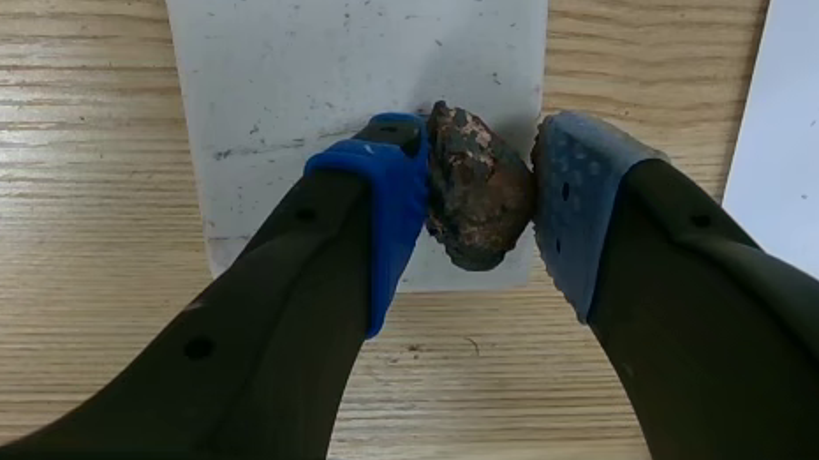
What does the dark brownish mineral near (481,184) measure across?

0.8 in.

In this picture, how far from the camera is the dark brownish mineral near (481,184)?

5.0 in.

